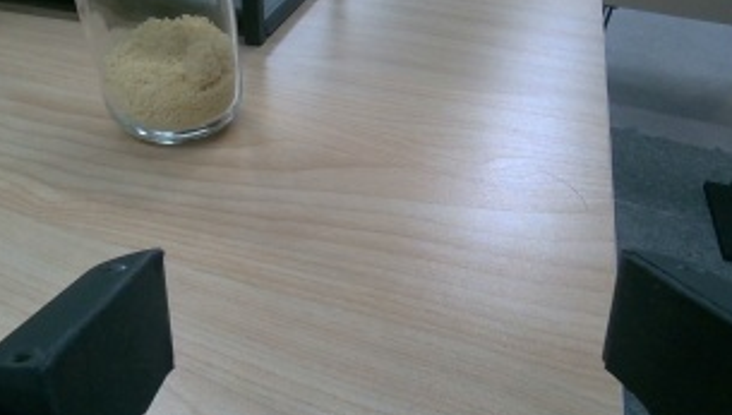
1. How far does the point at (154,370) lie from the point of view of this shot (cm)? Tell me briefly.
I'd say 8.8 centimetres.
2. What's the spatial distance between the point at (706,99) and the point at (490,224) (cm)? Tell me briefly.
My estimate is 194.1 centimetres.
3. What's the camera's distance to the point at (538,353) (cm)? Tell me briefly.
15.6 centimetres from the camera.
